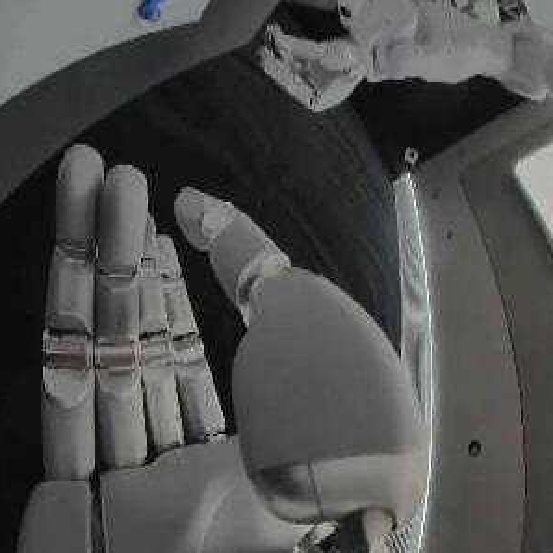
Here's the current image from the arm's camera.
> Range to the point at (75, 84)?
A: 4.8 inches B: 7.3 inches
B
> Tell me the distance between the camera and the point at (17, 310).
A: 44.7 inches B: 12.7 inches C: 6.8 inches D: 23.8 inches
C
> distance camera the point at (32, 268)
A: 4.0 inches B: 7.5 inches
B
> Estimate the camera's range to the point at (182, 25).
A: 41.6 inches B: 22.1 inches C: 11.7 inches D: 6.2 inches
C
